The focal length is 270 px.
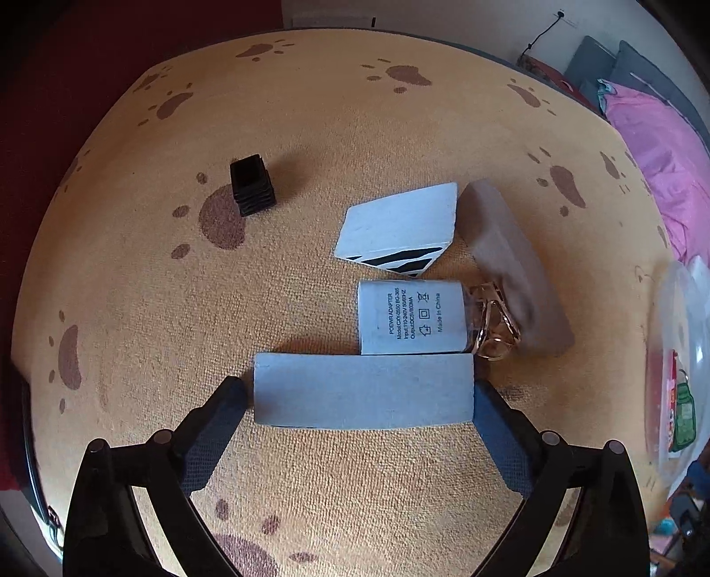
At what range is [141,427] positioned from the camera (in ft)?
0.332

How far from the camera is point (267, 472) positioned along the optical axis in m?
0.103

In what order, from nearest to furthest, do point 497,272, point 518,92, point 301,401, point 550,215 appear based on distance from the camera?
point 301,401
point 497,272
point 550,215
point 518,92

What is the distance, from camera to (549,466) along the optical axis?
0.052 meters

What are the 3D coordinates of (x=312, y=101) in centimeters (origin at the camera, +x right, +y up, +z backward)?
(-3.2, 14.7, -16.1)

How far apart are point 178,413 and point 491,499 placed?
0.166 m

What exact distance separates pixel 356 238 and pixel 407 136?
3.60 inches

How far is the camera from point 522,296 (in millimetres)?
107

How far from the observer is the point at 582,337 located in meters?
0.127

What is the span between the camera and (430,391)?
102mm

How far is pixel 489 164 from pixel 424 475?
190mm

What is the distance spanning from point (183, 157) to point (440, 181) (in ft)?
0.570

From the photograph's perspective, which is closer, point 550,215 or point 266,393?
point 266,393

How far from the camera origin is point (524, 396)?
0.384 ft

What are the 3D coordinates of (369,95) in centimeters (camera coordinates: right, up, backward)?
(1.0, 15.7, -16.5)

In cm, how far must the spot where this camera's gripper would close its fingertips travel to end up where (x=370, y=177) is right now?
10.6

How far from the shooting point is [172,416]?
0.345 feet

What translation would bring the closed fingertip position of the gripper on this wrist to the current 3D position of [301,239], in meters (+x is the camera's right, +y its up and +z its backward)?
(-0.027, 0.065, -0.001)

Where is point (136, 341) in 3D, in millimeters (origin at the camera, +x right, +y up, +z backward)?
(-120, -22, -113)

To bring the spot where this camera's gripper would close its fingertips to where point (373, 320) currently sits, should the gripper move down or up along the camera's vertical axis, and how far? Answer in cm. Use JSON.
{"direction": "up", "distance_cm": 2.8}

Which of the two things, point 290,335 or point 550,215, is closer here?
point 290,335

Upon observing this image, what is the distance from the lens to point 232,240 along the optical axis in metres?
0.130

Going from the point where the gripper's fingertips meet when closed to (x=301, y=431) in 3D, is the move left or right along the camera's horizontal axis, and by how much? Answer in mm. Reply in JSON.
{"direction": "left", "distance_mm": 23}

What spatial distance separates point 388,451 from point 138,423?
5.19 inches

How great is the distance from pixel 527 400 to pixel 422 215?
10.8 cm

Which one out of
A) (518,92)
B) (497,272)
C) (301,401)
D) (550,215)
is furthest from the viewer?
(518,92)

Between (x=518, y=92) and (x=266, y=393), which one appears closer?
(x=266, y=393)
